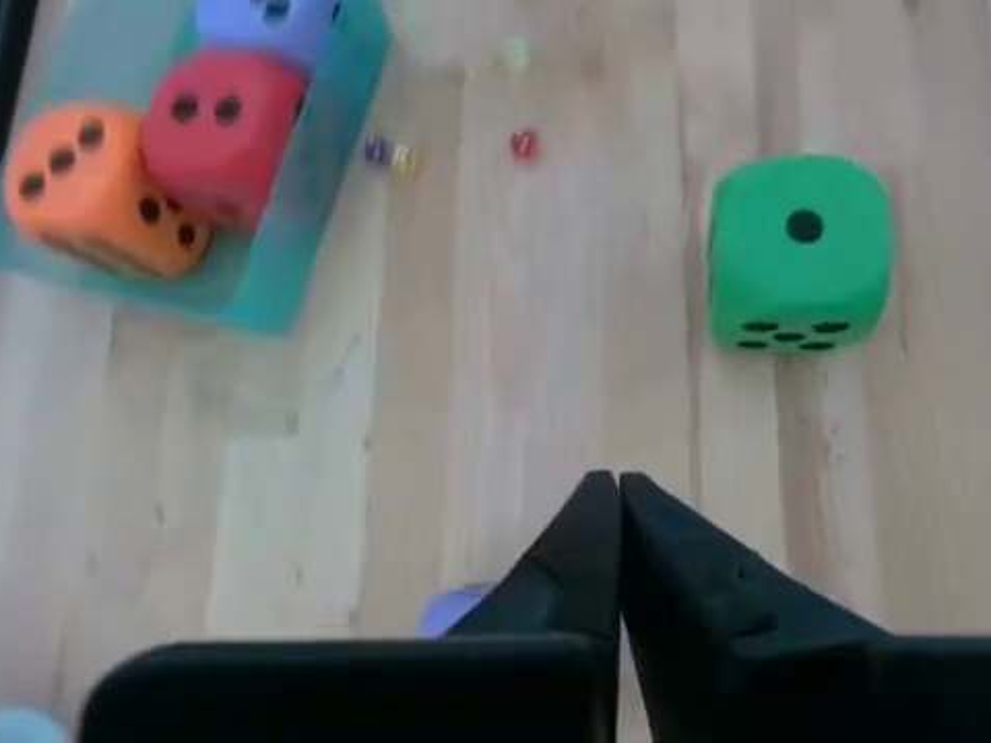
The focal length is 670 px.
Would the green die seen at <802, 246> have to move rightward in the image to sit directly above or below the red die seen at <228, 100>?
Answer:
No
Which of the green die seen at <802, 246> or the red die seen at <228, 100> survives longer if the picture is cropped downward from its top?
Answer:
The green die
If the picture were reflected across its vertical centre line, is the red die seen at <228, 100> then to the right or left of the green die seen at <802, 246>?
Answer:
Right
